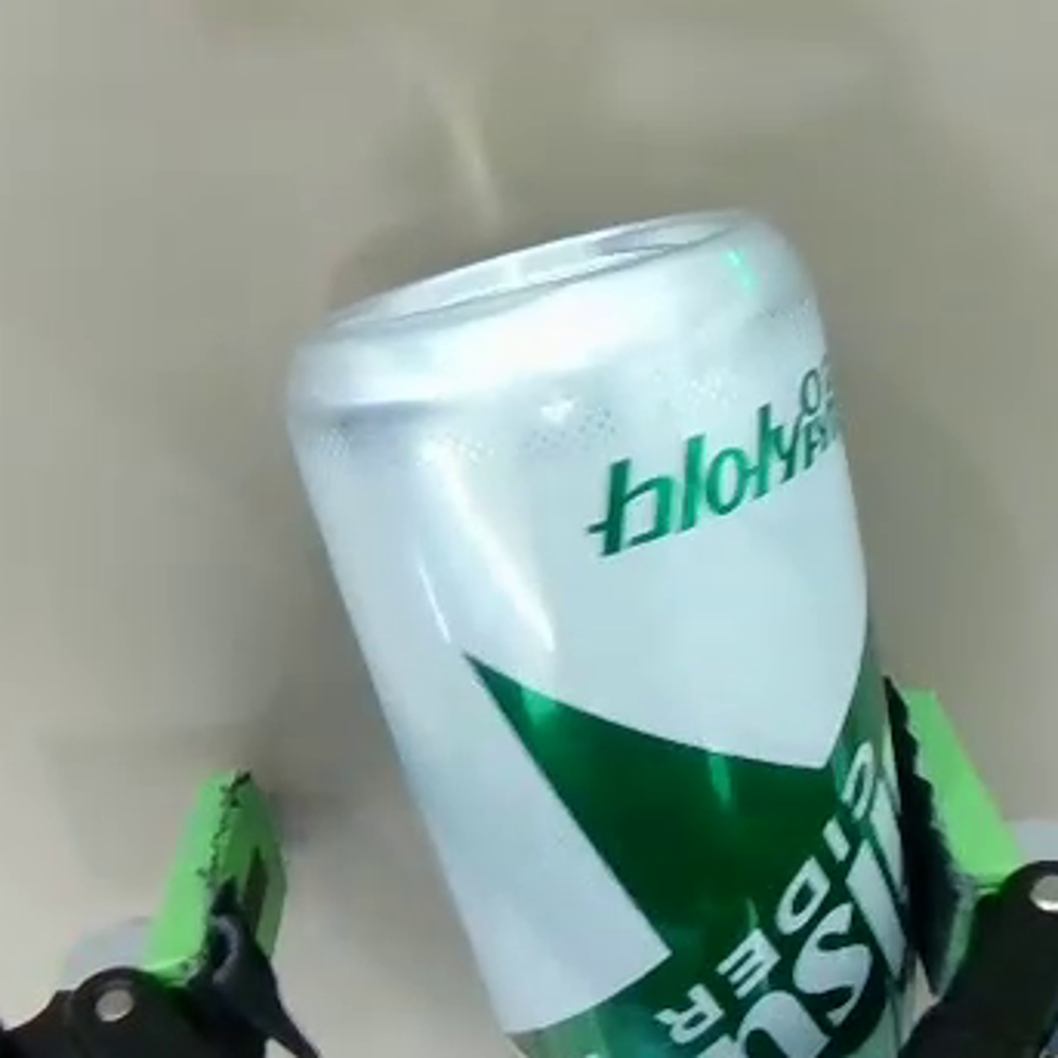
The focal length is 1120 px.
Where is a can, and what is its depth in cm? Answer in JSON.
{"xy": [569, 448], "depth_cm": 8.6}
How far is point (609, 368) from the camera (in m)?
0.086
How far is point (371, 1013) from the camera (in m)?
0.163
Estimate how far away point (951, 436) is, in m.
0.135
